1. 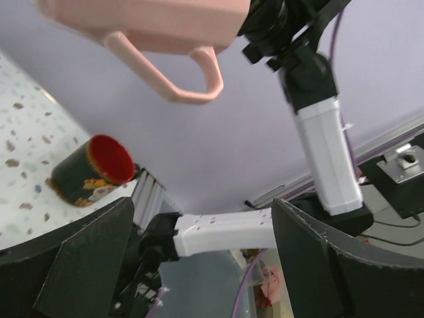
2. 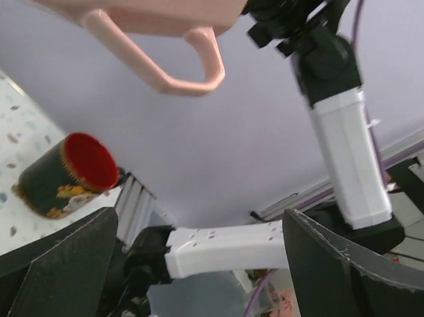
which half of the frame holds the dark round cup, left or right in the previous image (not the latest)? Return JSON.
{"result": "left"}
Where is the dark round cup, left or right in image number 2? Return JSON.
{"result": "left"}
